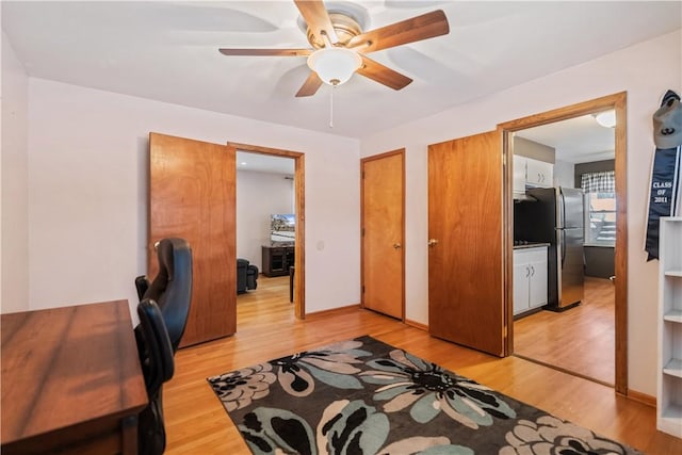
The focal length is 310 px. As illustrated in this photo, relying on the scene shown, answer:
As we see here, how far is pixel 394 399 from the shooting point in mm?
2096

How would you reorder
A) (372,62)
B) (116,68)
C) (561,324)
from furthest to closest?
(561,324), (116,68), (372,62)

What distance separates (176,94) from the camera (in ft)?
9.31

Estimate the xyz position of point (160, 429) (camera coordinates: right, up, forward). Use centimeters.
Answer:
(-57, -64, 99)

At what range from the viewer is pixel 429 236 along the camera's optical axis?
3340 millimetres

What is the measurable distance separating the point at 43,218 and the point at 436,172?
3527 mm

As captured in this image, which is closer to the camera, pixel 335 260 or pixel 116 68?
pixel 116 68

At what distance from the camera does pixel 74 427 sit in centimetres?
67

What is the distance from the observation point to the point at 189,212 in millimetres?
3020

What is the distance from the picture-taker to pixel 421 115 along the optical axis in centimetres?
346

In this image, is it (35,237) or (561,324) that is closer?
(35,237)

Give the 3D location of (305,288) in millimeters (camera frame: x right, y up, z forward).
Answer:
(-453, -772, 3949)

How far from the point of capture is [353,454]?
63.4 inches

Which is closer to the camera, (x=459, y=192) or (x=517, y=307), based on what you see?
(x=459, y=192)

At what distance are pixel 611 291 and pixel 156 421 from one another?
6.64 meters

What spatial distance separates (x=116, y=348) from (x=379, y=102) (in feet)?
9.32

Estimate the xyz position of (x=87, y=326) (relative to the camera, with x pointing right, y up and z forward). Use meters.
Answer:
(-1.06, -0.41, 1.30)

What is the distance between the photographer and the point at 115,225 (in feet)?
9.21

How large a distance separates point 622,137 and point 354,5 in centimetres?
201

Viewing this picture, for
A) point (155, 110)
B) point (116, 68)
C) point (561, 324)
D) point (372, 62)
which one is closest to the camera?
point (372, 62)

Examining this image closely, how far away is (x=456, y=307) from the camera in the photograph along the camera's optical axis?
3098mm

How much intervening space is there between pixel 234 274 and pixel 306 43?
7.70ft

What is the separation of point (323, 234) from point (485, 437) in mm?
2822
